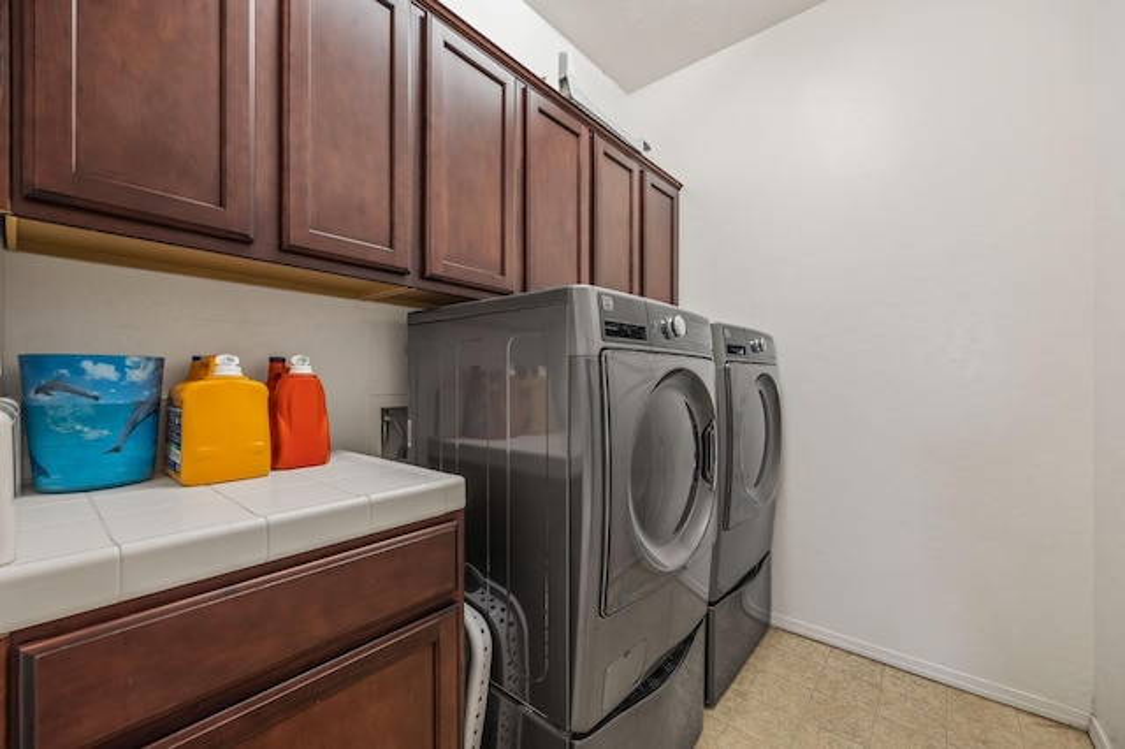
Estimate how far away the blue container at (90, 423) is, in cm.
94.1
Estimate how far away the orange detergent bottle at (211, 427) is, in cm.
104.3
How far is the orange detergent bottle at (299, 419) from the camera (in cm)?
122.1
